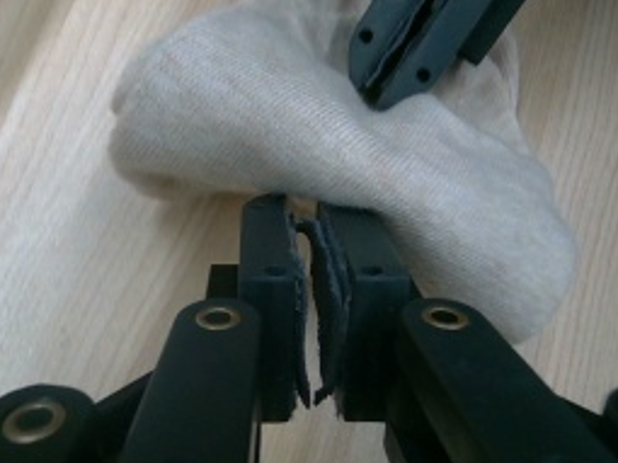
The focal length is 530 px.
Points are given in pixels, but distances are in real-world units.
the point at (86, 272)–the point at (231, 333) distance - 6.8cm
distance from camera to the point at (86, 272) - 12.2cm
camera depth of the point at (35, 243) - 12.2cm
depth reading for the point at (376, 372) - 8.3cm
